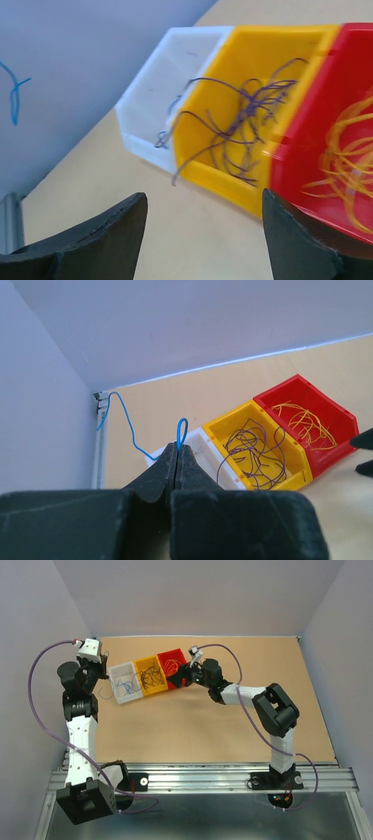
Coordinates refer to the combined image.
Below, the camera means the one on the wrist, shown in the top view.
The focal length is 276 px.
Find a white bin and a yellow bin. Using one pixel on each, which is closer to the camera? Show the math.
White bin: pixel (139, 124), depth ≈ 38.8 cm
Yellow bin: pixel (219, 187), depth ≈ 27.7 cm
Depths: 27.7 < 38.8
Closer: yellow bin
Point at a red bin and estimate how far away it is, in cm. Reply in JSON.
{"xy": [323, 69], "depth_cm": 22.9}
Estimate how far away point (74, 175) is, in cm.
48.5
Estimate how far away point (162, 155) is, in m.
0.334
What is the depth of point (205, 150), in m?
0.324
